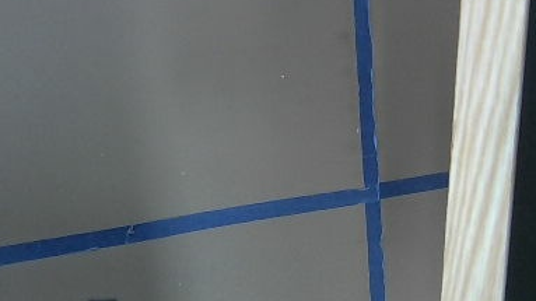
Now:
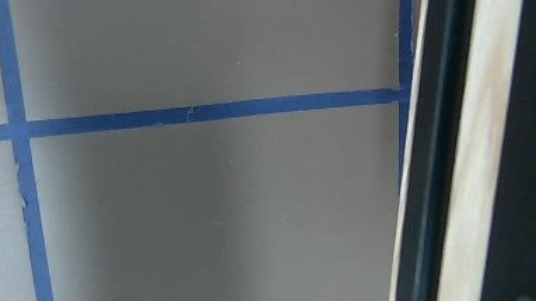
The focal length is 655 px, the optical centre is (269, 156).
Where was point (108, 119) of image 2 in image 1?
[33, 247]
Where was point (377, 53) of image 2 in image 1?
[338, 152]
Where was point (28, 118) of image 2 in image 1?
out of view
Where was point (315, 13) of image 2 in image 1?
[266, 113]
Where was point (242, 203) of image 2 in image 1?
out of view
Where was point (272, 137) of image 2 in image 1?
[225, 253]
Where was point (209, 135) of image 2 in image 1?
[152, 256]
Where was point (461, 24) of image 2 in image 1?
moved
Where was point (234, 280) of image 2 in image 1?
out of view
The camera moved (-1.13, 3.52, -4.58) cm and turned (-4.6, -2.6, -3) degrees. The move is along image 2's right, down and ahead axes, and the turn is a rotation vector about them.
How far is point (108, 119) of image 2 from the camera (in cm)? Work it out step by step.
Same point in image 1: (33, 247)
Lens distortion: small
Without the rotation = (33, 247) rotated by (4.6, 2.6, 3) degrees = (65, 182)
Shift in y = 182 − 119 = 63 px
Pixels from centre = 182 − 156 = 26 px
Depth = (focal length × move down − pixels from centre × move ahead) / shift = (655 × 3.52 − 26 × (-4.58)) / 63 = (2305.6 − (-119.08)) / 63 = 2424.68 / 63 = 38.5 cm
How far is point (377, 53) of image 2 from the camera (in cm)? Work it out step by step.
Same point in image 1: (338, 152)
Lens distortion: small
Without the rotation = (338, 152) rotated by (4.6, 2.6, 3) degrees = (370, 104)
Shift in y = 104 − 53 = 51 px
Pixels from centre = 104 − 156 = -52 px
Depth = (focal length × move down − pixels from centre × move ahead) / shift = (655 × 3.52 − (-52) × (-4.58)) / 51 = (2305.6 − 238.16) / 51 = 2067.44 / 51 = 40.5 cm
